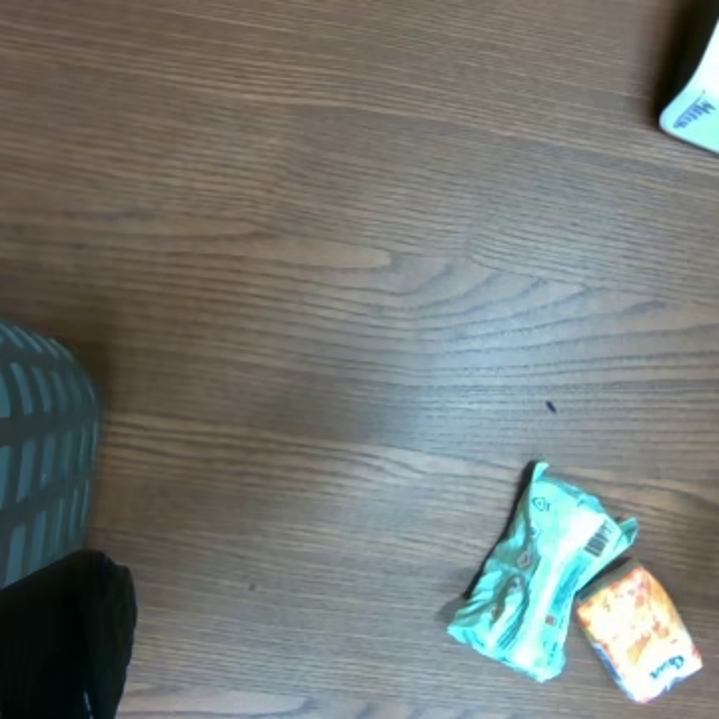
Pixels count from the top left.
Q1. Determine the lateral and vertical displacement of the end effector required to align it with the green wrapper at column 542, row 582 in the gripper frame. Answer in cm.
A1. Go 6.4 centimetres to the right and 21.9 centimetres down.

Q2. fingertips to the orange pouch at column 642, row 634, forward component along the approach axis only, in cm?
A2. The orange pouch at column 642, row 634 is 21.6 centimetres ahead.

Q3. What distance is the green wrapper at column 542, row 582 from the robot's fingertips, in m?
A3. Looks like 0.318 metres.

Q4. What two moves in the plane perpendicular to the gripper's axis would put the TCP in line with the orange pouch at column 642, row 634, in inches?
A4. The sideways and vertical offset from the gripper's axis to the orange pouch at column 642, row 634 is 5.0 inches to the right and 10.1 inches down.

